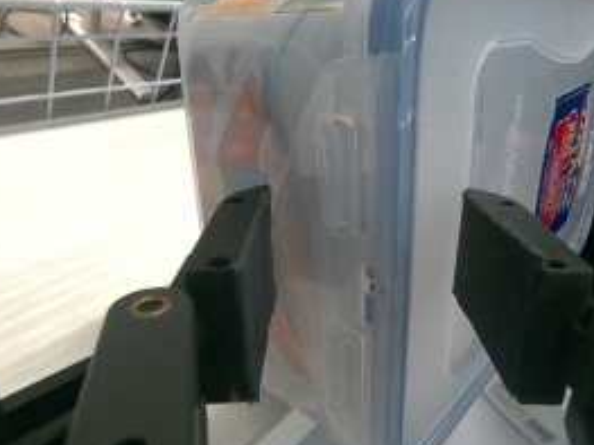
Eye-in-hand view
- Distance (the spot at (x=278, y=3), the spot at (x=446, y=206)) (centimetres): 6.8
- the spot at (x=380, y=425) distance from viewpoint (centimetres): 14.1
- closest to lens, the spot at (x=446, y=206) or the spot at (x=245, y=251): spot at (x=245, y=251)
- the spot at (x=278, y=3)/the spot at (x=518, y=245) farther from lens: spot at (x=278, y=3)
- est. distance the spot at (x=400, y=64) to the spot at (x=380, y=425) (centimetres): 10.2
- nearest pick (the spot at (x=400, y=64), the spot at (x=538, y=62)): spot at (x=400, y=64)
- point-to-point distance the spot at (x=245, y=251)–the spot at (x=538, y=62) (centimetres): 14.0
